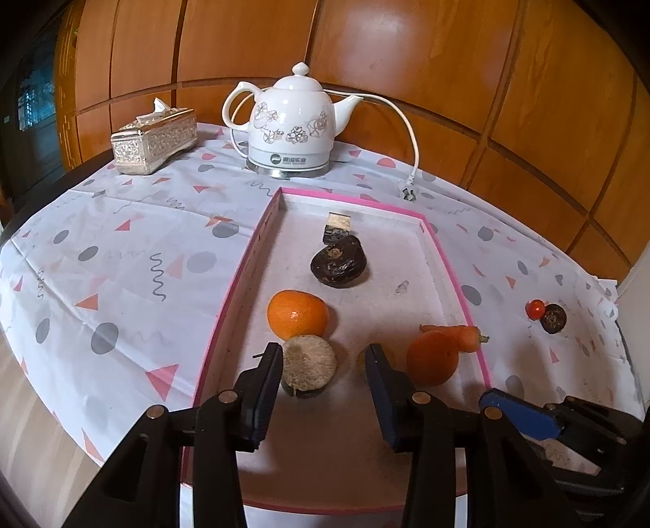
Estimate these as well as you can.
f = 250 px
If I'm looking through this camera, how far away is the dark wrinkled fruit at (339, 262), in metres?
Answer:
0.202 metres.
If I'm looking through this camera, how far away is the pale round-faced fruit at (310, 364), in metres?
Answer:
0.136 metres.
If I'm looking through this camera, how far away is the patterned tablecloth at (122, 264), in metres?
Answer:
0.196 metres.
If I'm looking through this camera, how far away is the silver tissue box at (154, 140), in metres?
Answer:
0.321 metres.
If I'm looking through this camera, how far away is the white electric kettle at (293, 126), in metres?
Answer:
0.313 metres.
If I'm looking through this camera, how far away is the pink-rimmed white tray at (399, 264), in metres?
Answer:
0.258 metres.
